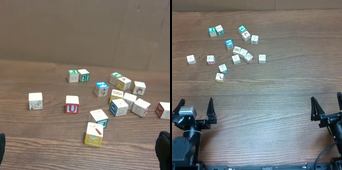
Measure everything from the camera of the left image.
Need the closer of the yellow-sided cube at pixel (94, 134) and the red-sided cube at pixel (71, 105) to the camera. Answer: The yellow-sided cube is in front.
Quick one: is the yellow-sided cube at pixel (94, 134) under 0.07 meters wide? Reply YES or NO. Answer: YES
